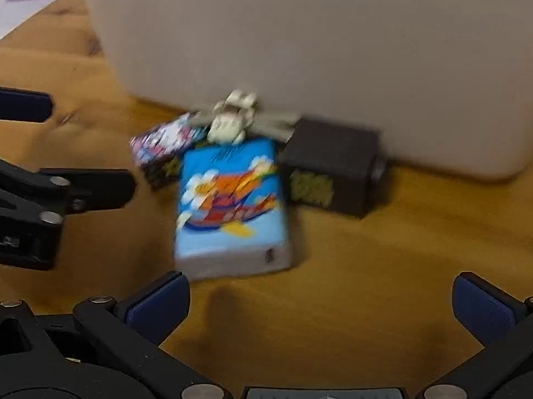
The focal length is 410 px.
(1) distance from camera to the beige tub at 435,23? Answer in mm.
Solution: About 144 mm from the camera.
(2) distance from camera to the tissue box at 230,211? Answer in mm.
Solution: About 173 mm from the camera.
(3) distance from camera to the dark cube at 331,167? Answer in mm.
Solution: About 181 mm from the camera.
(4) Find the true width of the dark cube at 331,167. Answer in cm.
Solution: Around 4.8 cm, I'd say.
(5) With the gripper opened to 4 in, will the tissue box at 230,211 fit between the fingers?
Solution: yes
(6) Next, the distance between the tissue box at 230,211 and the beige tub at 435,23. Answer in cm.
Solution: Roughly 11.4 cm.
